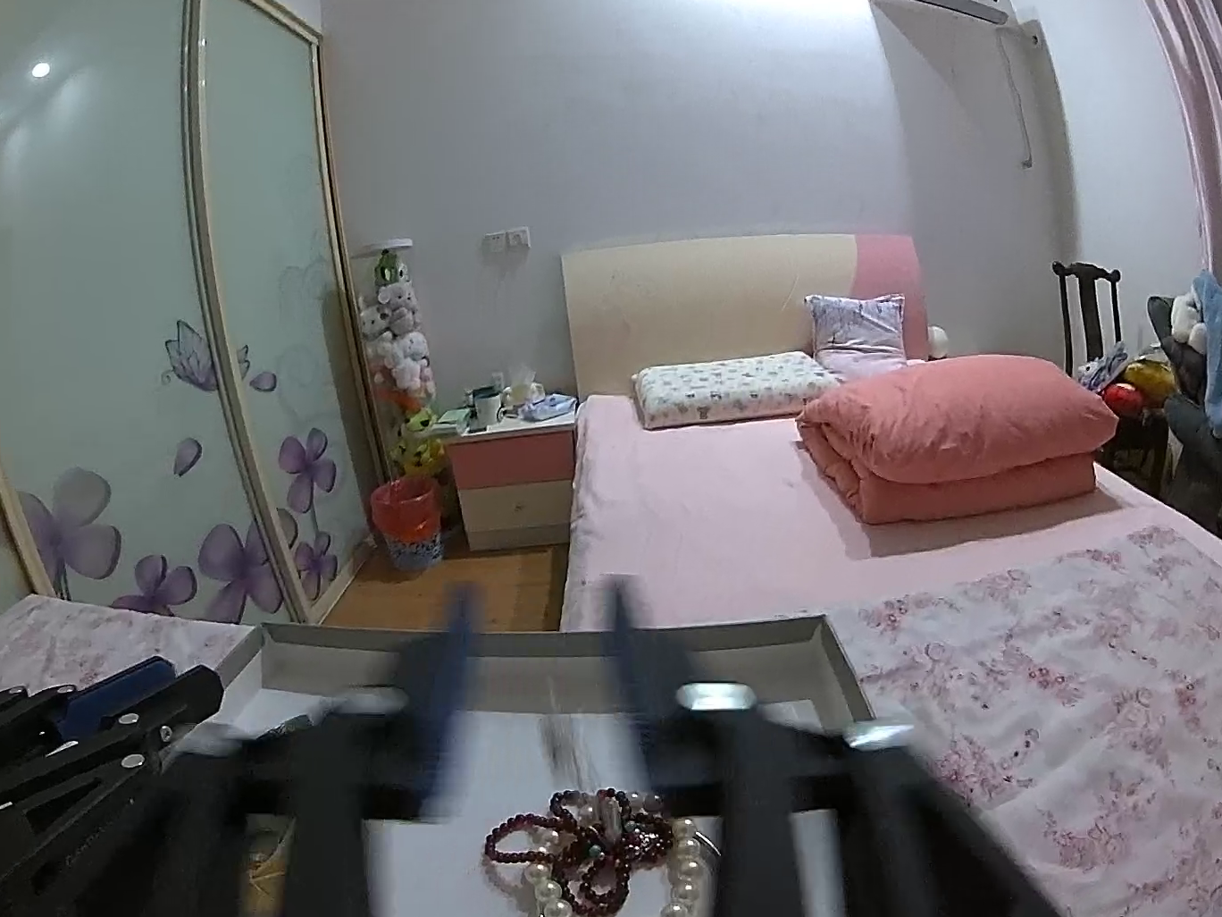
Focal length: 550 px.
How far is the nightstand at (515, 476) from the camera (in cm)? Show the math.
Physical size ≈ 46.0 cm
Endpoints: (510, 419), (523, 546)
Apparent size = √((523 − 510)² + (546 − 419)²) = 128 px
Distance = focal length × physical size ÷ apparent size = 550 × 46.0 ÷ 128 = 197.7 cm
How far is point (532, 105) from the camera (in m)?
1.826
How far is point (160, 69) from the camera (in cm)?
95.3
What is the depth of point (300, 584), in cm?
156.8
